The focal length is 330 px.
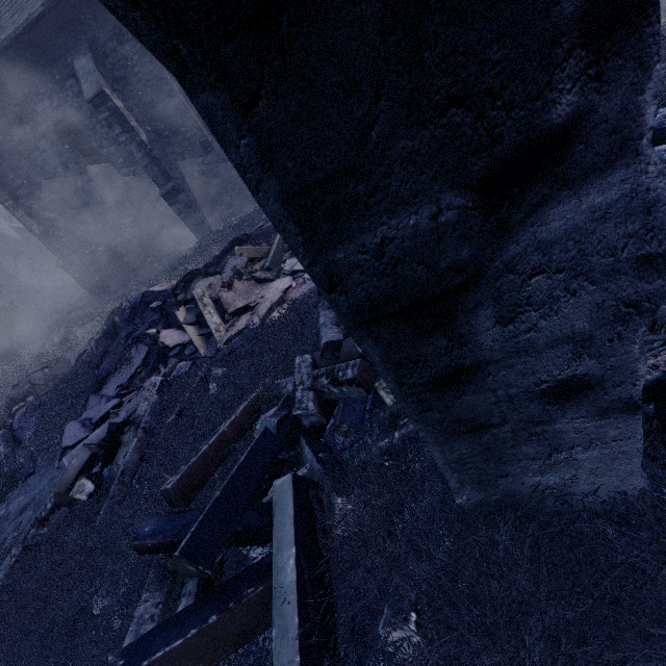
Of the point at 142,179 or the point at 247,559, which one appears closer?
the point at 247,559

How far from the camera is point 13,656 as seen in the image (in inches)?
93.8

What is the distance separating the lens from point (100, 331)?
8.03m

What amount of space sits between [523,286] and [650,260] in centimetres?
26

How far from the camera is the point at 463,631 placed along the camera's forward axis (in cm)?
136

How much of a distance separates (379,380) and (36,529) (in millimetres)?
3771

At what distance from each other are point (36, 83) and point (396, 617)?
15.5m

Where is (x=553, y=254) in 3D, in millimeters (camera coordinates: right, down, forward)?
(530, -189, 801)

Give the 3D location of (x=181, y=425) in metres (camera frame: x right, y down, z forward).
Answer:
(-1.63, 0.99, 3.58)

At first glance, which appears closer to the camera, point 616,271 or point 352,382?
point 616,271

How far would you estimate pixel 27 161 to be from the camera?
11.2 metres

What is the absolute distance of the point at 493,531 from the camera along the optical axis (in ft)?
5.04

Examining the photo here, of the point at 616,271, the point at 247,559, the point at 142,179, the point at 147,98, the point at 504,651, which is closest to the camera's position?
the point at 616,271

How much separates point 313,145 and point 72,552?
3819 mm

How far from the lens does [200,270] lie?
6.89 m

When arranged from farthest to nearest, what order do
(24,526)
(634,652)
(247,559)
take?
(24,526) > (247,559) > (634,652)

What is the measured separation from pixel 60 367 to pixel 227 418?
704cm

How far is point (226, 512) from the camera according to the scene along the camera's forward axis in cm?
214

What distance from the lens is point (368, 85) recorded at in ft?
1.93

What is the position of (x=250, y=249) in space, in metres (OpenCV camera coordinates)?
(-1.62, -1.64, 6.52)

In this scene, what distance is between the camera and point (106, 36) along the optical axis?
31.7ft

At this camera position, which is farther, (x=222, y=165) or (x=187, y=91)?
(x=222, y=165)

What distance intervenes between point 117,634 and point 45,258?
25317 millimetres
